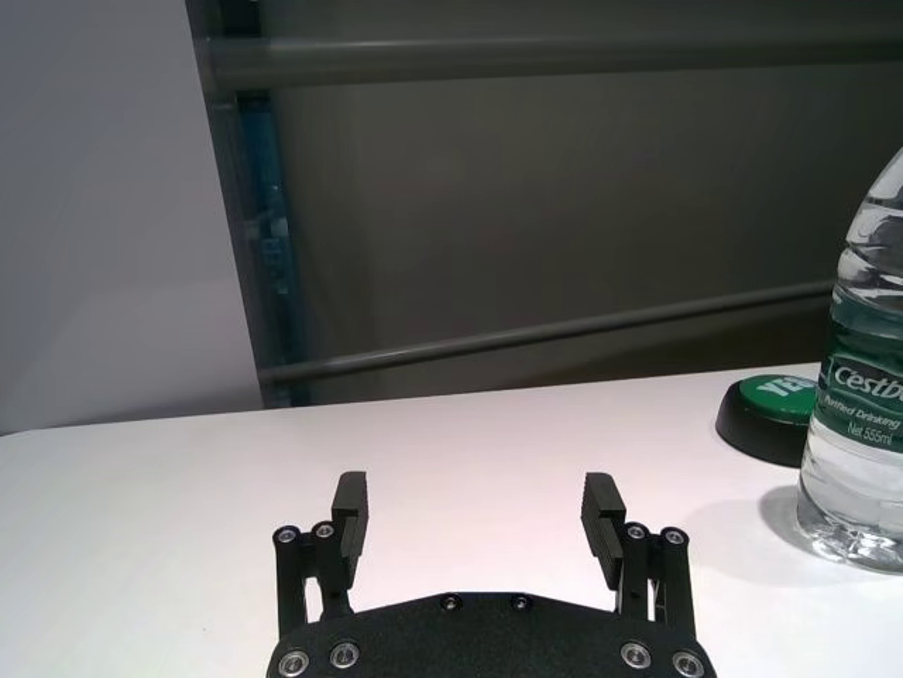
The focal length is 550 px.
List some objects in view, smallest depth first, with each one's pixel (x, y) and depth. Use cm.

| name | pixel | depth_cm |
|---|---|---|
| clear plastic water bottle | [850, 504] | 27.1 |
| green push button | [789, 399] | 37.8 |

